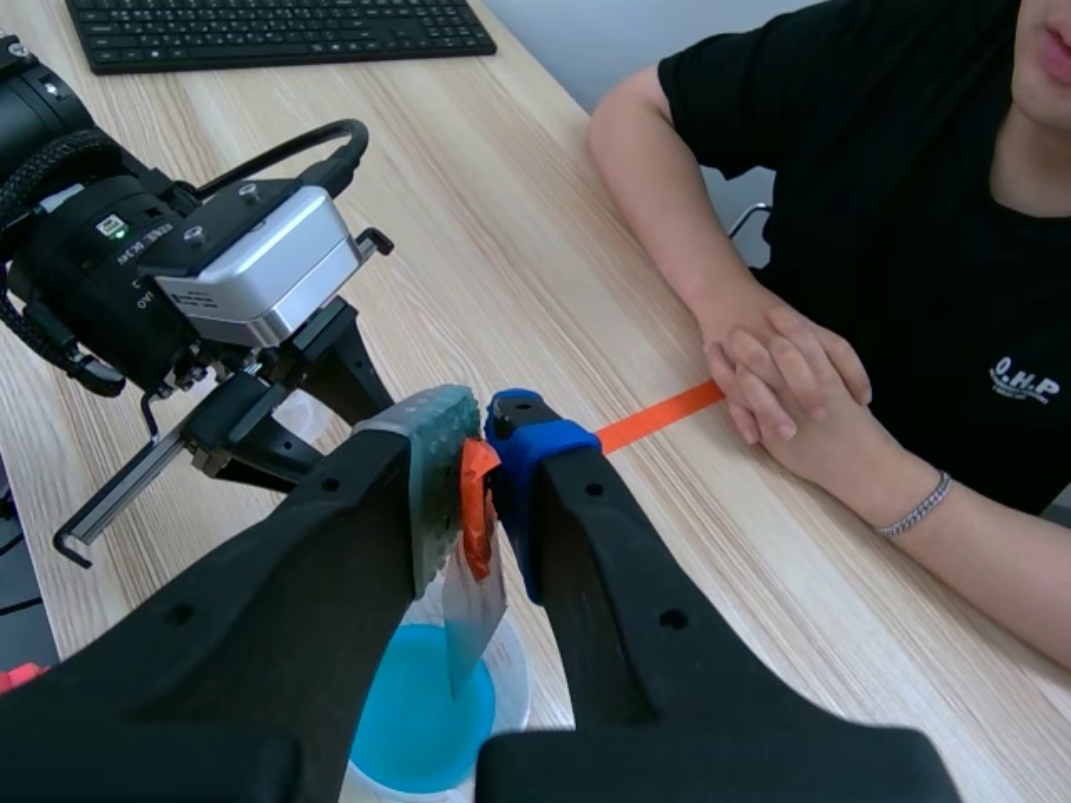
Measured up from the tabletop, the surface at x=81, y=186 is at 22.2cm.
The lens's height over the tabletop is 39.7cm.
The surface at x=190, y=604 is 32.4cm above the tabletop.
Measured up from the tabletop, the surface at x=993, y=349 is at 9.3cm.
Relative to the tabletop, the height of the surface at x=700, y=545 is 0.0cm.
